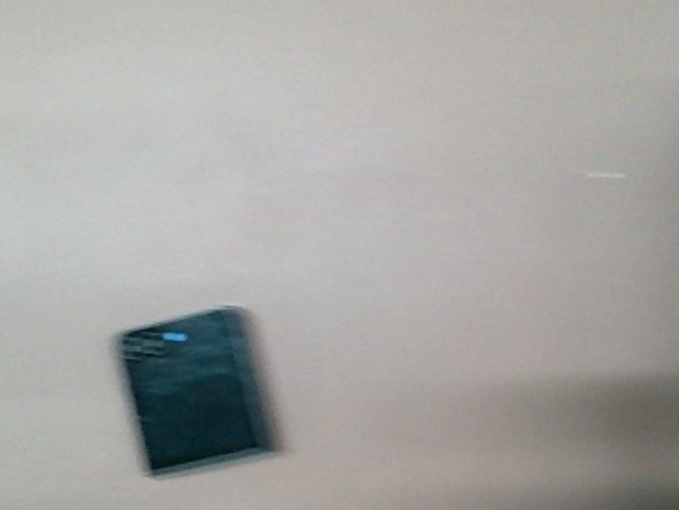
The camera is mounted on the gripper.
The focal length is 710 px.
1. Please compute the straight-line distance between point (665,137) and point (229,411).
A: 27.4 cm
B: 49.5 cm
A
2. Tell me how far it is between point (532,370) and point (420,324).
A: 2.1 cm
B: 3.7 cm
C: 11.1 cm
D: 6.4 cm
D
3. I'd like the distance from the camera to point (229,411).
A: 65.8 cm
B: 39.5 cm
B
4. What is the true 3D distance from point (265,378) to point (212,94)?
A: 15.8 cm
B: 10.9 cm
A
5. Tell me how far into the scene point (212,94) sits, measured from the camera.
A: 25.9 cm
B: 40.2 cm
B
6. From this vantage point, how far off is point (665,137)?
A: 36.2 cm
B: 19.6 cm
A
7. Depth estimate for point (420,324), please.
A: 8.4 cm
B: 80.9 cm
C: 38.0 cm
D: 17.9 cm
C
